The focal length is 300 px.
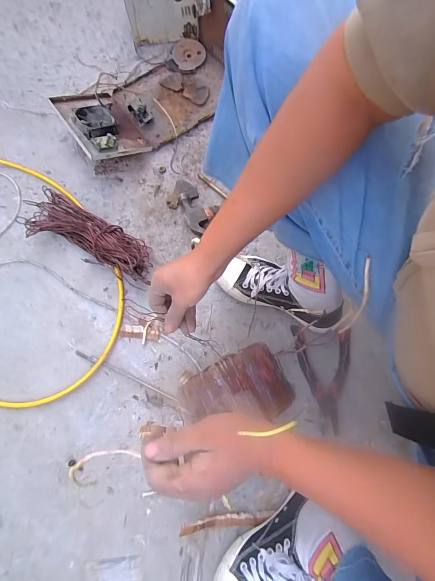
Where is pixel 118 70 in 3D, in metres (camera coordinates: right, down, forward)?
(-0.264, -0.584, 0.810)

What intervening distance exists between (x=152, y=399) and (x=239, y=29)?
54.9 cm

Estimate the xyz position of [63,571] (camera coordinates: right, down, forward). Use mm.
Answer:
(-245, 445, 484)

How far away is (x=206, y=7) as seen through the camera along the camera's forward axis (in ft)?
2.30

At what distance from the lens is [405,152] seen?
309 mm

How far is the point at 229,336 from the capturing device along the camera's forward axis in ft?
1.97

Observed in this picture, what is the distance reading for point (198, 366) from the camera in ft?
1.90

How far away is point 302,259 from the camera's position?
480 mm

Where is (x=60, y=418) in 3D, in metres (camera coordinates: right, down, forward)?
(-0.286, 0.232, 0.554)

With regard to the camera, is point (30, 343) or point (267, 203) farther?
point (30, 343)

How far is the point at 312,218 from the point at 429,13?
220mm

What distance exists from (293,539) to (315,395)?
0.22 metres

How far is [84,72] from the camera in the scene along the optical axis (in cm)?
81.7

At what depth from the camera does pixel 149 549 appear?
0.49m

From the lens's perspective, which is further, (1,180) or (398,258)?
(1,180)

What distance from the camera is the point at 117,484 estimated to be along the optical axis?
1.714 feet

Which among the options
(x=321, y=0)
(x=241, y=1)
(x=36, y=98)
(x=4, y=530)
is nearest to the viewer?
(x=321, y=0)

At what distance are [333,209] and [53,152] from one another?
702mm

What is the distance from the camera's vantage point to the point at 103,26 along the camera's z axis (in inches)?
34.66

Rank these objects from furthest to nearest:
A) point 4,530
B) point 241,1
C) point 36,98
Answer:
1. point 36,98
2. point 4,530
3. point 241,1

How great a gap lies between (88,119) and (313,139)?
1.975 ft

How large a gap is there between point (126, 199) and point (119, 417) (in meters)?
0.46

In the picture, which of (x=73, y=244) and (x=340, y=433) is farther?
(x=73, y=244)
